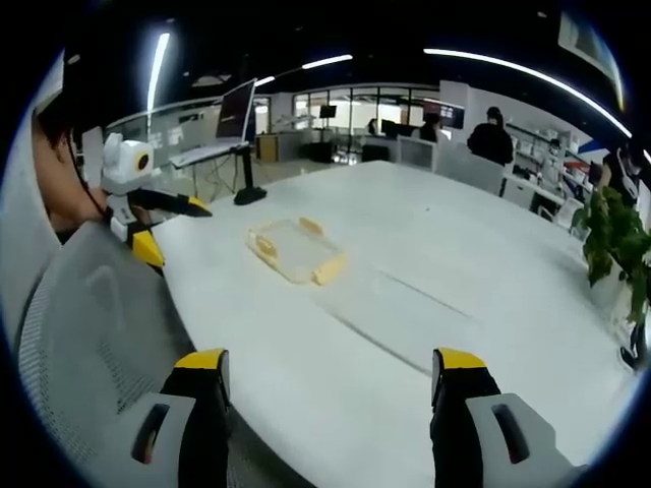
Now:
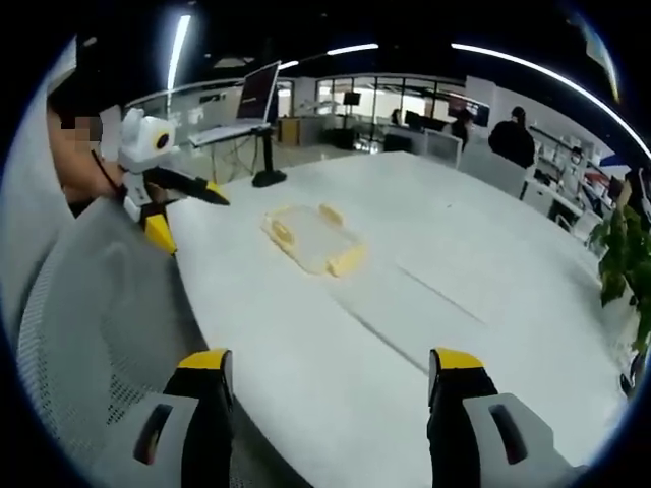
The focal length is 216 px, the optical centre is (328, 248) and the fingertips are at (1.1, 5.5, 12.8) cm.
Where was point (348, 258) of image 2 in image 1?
[331, 266]
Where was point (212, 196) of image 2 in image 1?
[194, 210]
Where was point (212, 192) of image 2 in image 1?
[194, 206]
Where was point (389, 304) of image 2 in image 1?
[374, 307]
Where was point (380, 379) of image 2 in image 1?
[375, 380]
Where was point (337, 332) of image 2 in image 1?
[326, 338]
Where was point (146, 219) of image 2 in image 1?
[133, 236]
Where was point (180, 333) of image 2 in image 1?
[174, 350]
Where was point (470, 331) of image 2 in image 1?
[458, 327]
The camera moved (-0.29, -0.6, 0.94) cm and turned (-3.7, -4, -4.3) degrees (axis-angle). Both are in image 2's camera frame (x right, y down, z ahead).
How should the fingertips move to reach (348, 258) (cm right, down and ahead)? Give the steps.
Same point in image 1: (331, 266)
Lens distortion: small
Without the rotation = (331, 266) rotated by (3.7, 4, 4.3) degrees = (345, 253)
Disparity in y = 253 − 258 = -5 px, too small to triangulate
Estimated depth ≈ 30.7 cm
Right of the camera = (x − centre x) × depth ÷ focal length = (348 − 328) × 30.7 ÷ 216 = 2.8 cm
Down from the camera = (y − centre y) × depth ÷ focal length = (258 − 248) × 30.7 ÷ 216 = 1.4 cm
From the fingertips = (right, down, depth) − fingertips = (2.8, 1.4, 30.7) − (1.1, 5.5, 12.8) = (1.7, -4.1, 17.9) cm
Is that point where the fingertips would close? no
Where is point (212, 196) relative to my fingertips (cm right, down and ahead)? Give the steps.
Same point in image 1: (194, 210)
Lens distortion: too large to triangulate
Estimated depth ≈ 26.4 cm
Right of the camera ≈ -16.3 cm
Down from the camera ≈ -7.3 cm
From the fingertips = (right, down, depth) − fingertips = (-16.3, -7.3, 26.4) − (1.1, 5.5, 12.8) = (-17.4, -12.8, 13.6) cm
Is that point where the fingertips would close? no
